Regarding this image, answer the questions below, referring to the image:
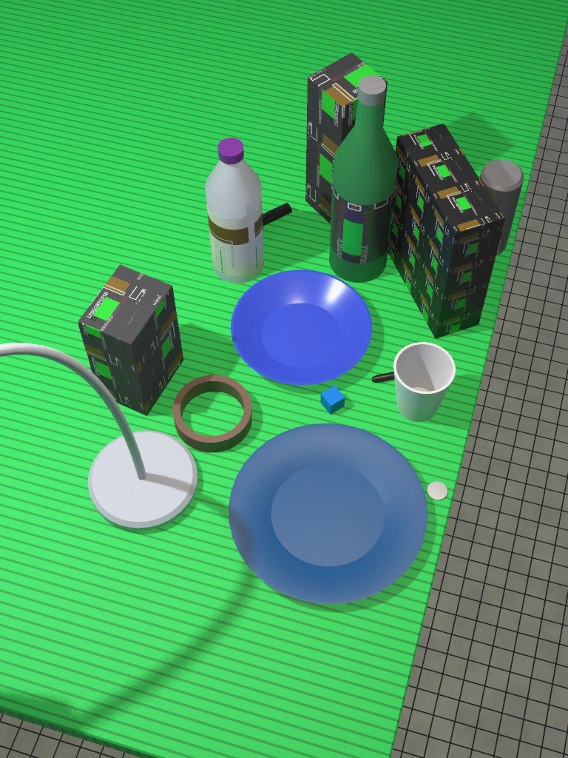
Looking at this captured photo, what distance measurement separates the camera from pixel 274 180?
1.508 metres

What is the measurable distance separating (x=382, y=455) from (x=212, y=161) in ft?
1.725

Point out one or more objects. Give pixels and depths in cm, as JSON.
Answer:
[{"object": "cube", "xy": [332, 400], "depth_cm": 129.0}, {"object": "bottle", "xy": [363, 190], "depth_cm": 126.4}]

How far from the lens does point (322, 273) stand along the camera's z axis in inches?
54.68

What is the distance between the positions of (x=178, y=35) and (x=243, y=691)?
40.17 inches

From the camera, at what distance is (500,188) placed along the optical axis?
1.321 metres

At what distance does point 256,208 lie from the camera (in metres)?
1.309

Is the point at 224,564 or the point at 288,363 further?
the point at 288,363

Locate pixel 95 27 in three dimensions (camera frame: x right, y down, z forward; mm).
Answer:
(-292, -546, 1683)

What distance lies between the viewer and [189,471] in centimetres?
124.3

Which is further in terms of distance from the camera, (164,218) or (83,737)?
(164,218)

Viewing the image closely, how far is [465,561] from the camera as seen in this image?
196.0 centimetres

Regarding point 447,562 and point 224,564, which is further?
point 447,562

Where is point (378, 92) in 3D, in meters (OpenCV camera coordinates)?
(0.102, -0.309, 1.171)

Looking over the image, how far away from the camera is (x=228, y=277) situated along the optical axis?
1.403 meters

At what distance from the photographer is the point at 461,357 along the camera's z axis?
4.420 ft

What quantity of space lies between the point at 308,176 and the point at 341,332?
0.228 m

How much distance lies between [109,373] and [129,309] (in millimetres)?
97
